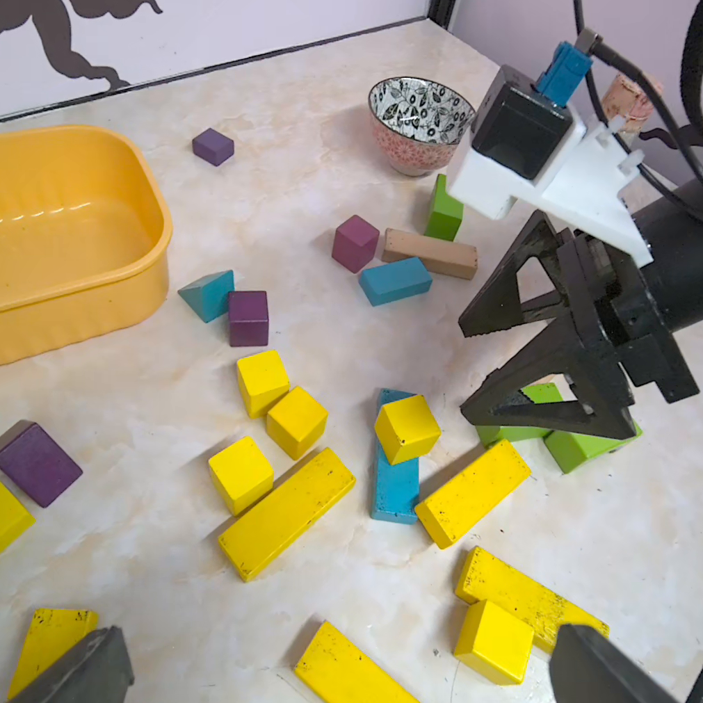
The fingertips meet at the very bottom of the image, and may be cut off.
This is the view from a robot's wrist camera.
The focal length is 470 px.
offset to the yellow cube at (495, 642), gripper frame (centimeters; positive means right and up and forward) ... +9, -14, +11
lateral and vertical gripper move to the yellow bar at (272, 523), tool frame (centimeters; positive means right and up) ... -4, -11
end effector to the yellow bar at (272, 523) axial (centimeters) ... 16
